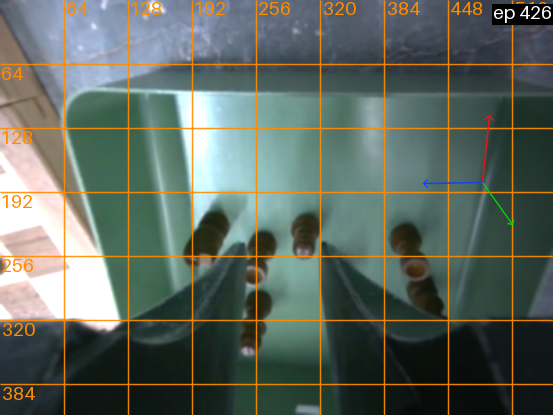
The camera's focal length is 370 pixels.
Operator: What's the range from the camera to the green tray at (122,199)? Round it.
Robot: 17cm
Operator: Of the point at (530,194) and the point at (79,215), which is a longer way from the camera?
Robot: The point at (79,215)
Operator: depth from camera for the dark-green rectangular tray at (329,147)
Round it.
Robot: 19cm
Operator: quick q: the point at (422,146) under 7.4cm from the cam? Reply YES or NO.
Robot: NO
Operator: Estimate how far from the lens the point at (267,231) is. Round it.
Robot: 21cm
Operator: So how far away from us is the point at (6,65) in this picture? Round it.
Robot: 17cm
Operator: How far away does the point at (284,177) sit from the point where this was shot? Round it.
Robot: 20cm
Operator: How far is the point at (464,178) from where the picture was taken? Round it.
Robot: 18cm
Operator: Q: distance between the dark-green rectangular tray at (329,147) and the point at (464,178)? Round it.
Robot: 7cm
